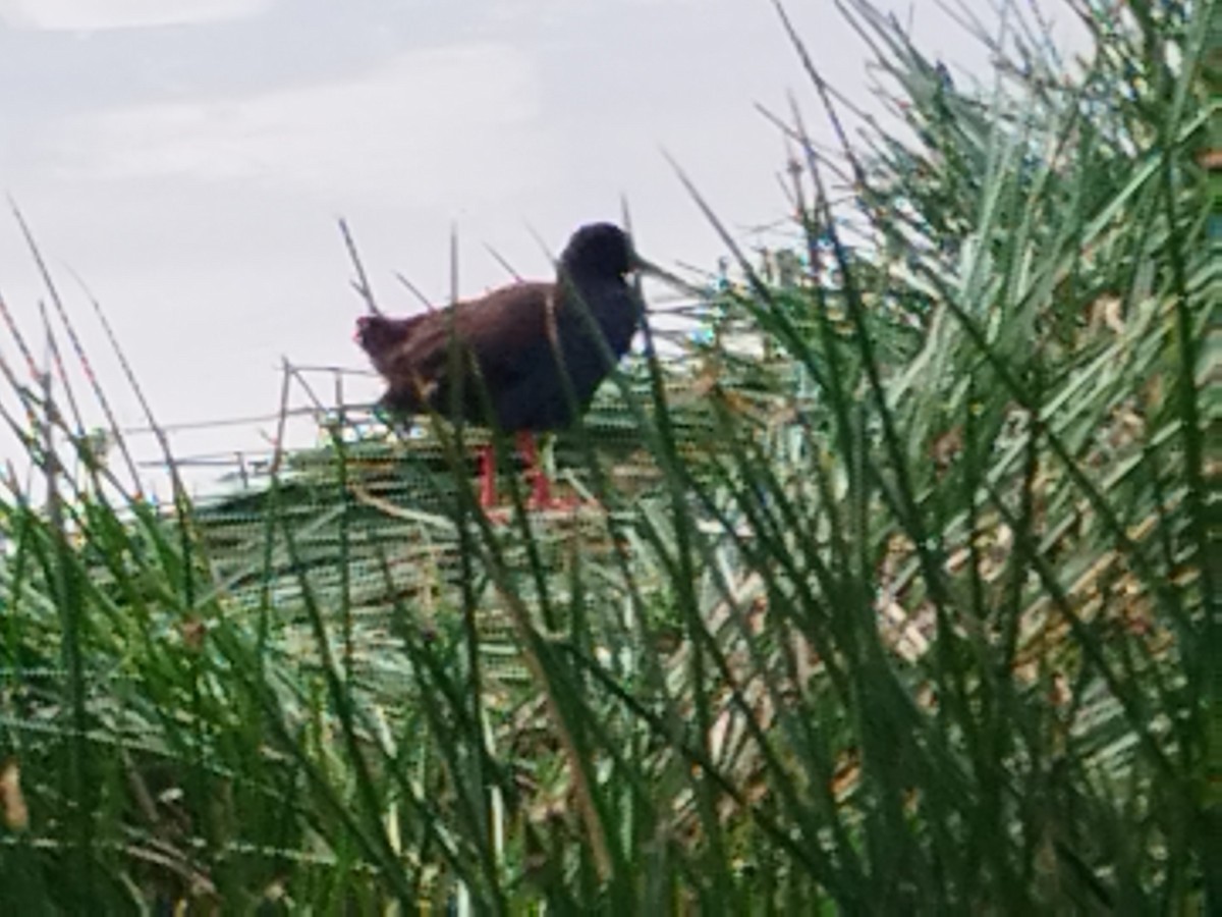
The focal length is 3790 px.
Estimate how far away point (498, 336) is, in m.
2.697
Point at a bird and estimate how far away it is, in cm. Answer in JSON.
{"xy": [517, 349], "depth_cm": 269.7}
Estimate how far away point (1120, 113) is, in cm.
211.1
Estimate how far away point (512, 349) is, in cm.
269.5
